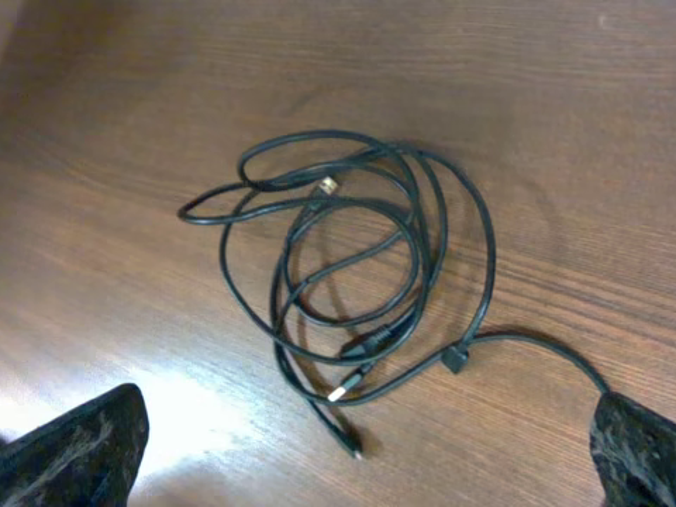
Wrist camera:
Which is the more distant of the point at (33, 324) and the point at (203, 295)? the point at (33, 324)
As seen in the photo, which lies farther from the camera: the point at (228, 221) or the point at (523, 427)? the point at (228, 221)
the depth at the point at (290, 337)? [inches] 15.7 in
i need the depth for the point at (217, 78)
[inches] 20.6 in
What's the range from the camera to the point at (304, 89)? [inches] 17.9 in
